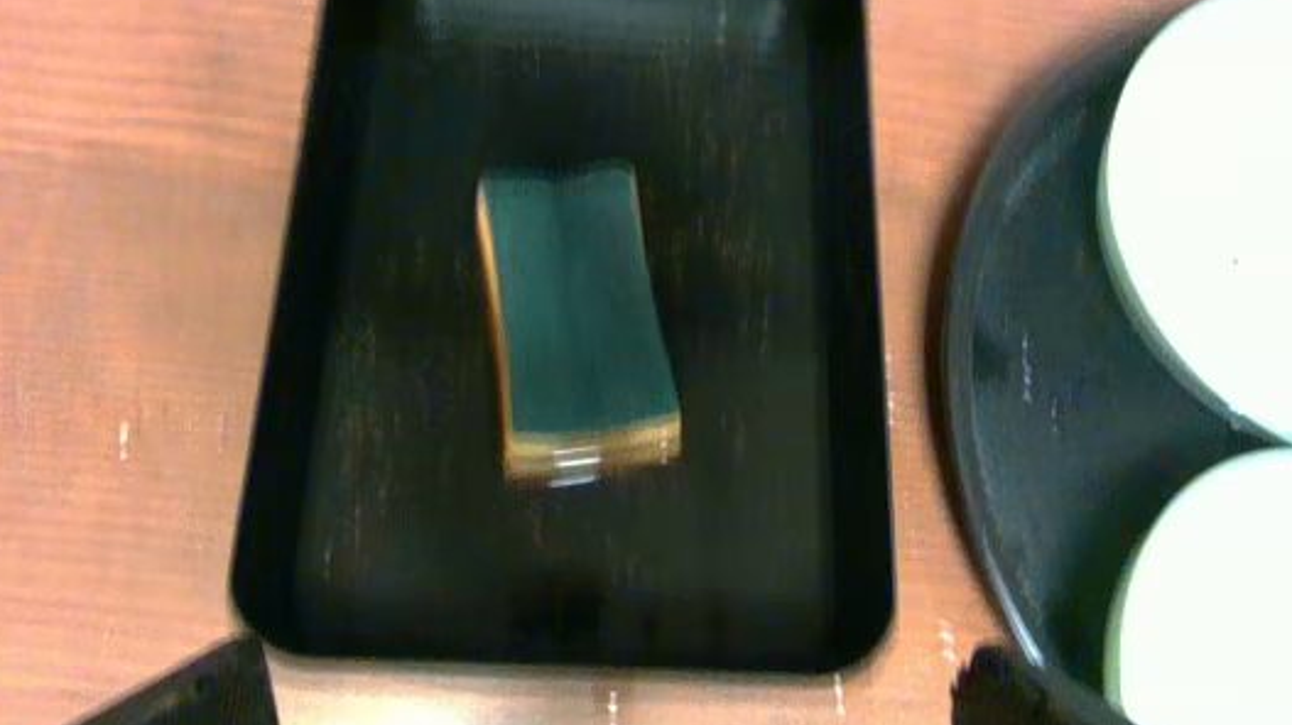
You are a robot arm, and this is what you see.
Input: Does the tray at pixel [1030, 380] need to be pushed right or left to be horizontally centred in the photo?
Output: left
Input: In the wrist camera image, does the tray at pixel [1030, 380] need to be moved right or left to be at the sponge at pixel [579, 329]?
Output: left
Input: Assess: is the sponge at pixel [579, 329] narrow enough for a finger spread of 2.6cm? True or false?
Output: false
